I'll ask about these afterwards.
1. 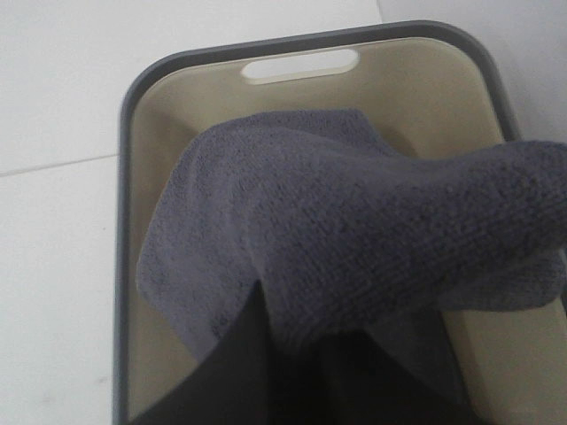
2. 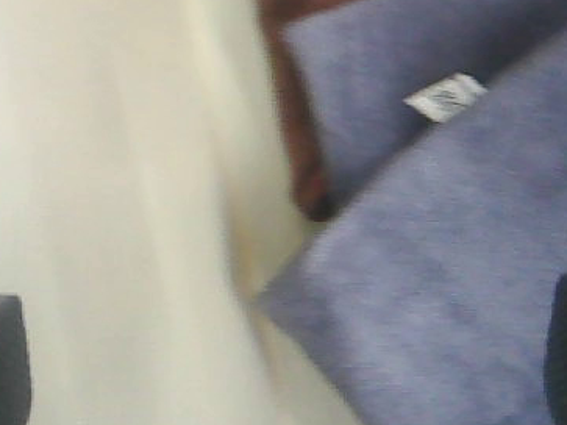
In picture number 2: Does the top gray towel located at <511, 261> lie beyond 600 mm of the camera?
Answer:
No
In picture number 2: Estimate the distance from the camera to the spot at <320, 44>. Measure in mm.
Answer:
From the lens, the spot at <320, 44> is about 298 mm away.
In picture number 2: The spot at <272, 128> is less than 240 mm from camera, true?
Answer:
No
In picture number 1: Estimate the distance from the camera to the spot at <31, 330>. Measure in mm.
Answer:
The camera sees the spot at <31, 330> at a depth of 432 mm.
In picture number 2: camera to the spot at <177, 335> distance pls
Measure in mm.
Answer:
The photo places the spot at <177, 335> at a depth of 336 mm.
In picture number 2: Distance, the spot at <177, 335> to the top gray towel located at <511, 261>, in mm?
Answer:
The estimated distance from the top gray towel located at <511, 261> to the spot at <177, 335> is 148 mm.
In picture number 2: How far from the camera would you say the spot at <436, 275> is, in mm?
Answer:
Relative to the camera, the spot at <436, 275> sits at a depth of 259 mm.
